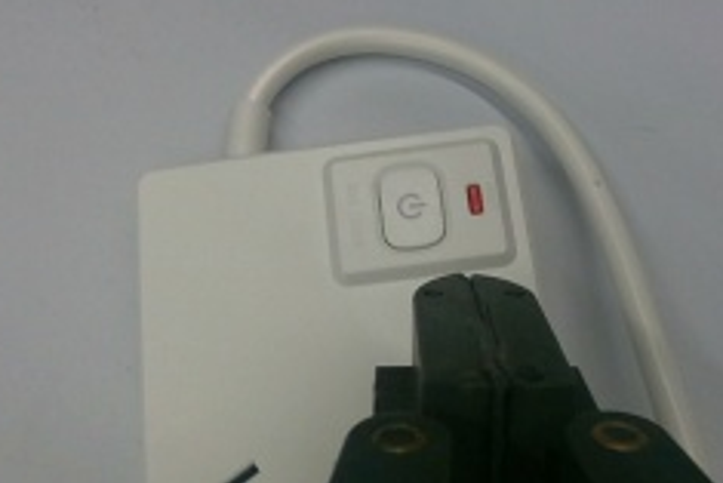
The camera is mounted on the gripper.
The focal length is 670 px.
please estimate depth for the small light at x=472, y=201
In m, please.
It's 0.141m away.
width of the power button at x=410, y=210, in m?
Approximately 0.013m.
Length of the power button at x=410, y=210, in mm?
It measures roughly 18mm.
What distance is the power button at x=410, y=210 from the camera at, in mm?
Roughly 141mm.
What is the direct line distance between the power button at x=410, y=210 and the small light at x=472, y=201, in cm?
Close to 1.3cm.
